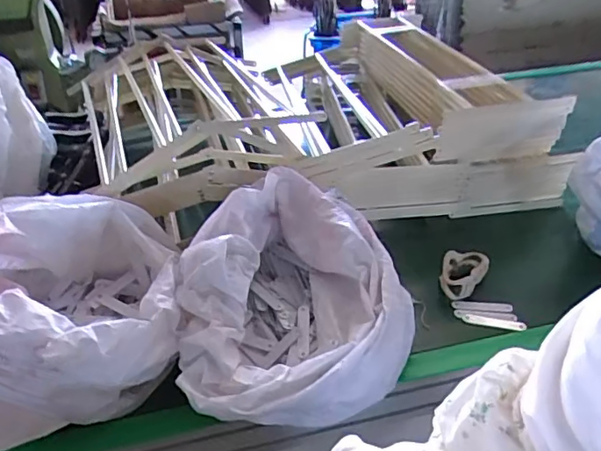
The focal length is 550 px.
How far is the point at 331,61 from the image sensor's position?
1.512 m

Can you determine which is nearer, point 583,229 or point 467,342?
point 467,342

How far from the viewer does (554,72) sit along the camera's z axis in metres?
1.752

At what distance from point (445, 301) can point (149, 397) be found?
46.7 cm

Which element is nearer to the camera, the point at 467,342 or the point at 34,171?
the point at 467,342

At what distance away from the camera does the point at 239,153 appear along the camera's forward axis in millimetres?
966

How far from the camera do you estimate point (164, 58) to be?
1476 millimetres

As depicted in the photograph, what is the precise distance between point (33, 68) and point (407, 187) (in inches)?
58.21

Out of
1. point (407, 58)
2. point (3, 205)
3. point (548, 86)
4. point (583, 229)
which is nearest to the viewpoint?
point (3, 205)

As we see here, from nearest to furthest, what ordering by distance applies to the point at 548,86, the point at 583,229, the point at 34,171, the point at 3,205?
the point at 3,205, the point at 583,229, the point at 34,171, the point at 548,86

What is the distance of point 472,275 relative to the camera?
86.9 centimetres

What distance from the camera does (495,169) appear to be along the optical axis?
3.386 ft

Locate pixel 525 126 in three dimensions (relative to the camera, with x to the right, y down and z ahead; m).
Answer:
(0.397, -0.174, 0.985)

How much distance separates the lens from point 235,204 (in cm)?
80.7

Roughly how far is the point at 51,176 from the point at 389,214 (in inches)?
26.83

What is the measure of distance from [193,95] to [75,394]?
40.81 inches

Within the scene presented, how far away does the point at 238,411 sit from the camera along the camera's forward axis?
1.963 feet

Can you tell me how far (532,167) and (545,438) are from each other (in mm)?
854

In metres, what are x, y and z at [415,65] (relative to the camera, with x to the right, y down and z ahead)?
(0.278, -0.388, 1.341)

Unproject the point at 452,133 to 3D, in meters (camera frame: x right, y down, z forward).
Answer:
(0.260, -0.157, 0.953)

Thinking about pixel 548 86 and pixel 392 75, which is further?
pixel 548 86

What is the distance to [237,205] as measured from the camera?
81.1 cm

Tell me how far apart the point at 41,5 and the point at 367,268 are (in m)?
1.702
